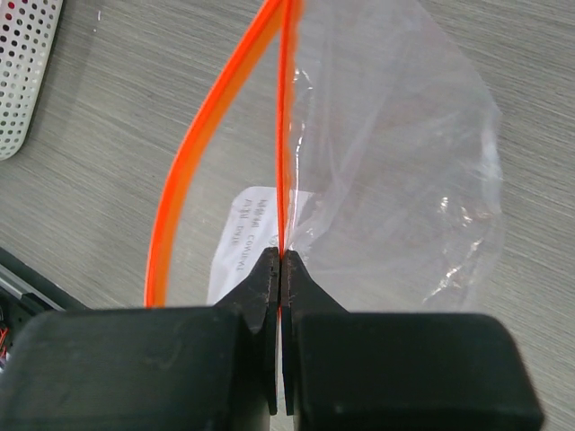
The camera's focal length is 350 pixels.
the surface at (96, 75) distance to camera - 41.4 cm.
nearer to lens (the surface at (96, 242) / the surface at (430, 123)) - The surface at (430, 123).
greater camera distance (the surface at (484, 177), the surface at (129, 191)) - The surface at (129, 191).
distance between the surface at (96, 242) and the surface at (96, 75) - 20.1 cm.
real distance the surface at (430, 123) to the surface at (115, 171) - 34.9 cm.
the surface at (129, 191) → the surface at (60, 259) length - 14.2 cm.
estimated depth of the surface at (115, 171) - 41.5 cm.
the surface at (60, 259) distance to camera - 44.9 cm.
